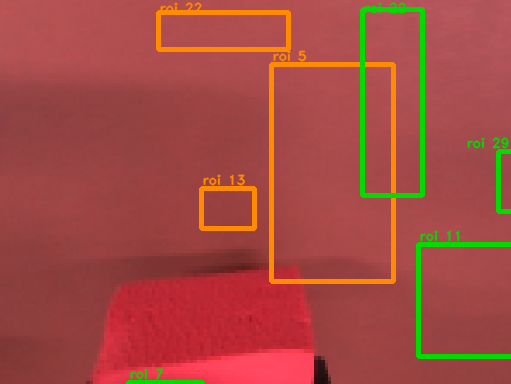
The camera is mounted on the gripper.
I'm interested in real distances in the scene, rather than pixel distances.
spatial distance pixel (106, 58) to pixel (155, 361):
11.6 cm
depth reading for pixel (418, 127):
20.2 cm
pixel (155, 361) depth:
13.2 cm
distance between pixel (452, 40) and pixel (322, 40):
4.6 cm
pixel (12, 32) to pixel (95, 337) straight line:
12.2 cm
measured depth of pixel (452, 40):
19.5 cm
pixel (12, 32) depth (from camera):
19.8 cm
